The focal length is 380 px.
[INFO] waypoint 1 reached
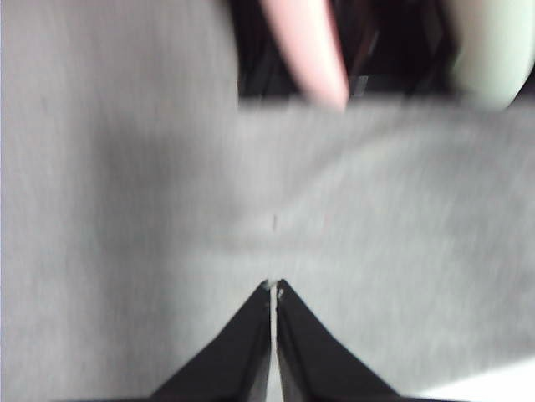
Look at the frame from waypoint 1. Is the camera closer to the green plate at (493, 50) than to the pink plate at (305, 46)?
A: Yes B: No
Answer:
B: No
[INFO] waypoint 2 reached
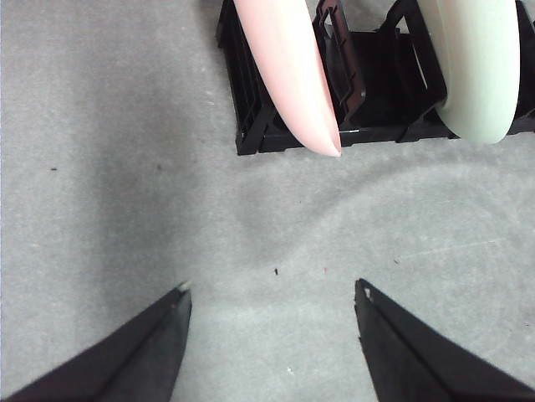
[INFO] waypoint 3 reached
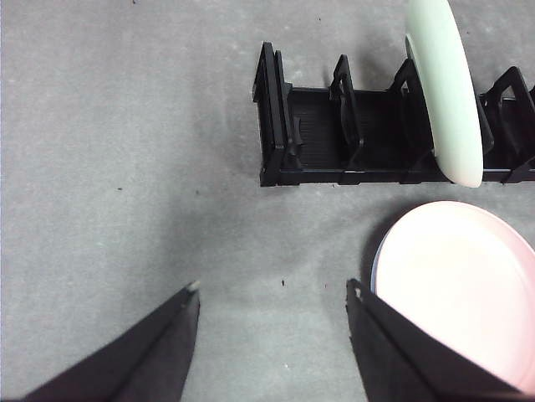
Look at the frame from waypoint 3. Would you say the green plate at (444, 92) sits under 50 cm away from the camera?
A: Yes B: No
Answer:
A: Yes
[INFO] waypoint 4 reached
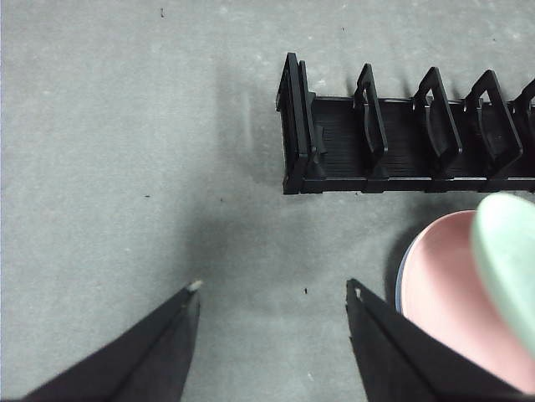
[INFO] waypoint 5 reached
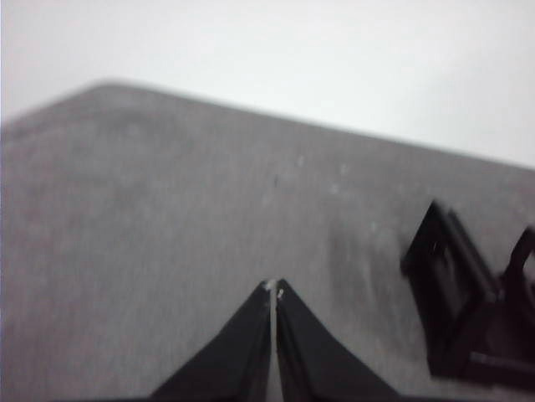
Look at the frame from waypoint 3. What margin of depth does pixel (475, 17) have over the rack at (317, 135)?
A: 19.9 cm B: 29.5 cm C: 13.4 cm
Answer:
C: 13.4 cm
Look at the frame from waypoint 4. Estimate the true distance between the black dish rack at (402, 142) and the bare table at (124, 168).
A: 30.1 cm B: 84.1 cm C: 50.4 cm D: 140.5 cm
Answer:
A: 30.1 cm
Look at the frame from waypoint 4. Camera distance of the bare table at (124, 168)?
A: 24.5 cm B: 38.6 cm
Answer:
B: 38.6 cm
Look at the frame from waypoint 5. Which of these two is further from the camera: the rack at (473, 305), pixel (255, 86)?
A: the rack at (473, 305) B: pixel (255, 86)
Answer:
B: pixel (255, 86)
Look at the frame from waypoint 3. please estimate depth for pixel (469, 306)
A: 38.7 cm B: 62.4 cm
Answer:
A: 38.7 cm
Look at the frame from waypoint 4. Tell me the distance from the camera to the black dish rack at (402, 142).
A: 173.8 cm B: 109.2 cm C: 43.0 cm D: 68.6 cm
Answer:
C: 43.0 cm
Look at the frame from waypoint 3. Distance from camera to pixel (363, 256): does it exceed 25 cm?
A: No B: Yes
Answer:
B: Yes
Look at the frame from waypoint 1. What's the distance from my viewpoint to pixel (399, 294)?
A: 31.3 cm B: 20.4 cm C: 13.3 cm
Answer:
A: 31.3 cm
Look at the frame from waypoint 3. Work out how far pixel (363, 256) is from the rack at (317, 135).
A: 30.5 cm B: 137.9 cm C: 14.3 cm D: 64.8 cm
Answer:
C: 14.3 cm
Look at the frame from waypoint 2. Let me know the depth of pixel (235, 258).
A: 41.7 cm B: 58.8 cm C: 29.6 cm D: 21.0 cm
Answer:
C: 29.6 cm
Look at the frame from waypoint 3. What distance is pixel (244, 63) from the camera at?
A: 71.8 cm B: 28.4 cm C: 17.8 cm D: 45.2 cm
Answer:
D: 45.2 cm
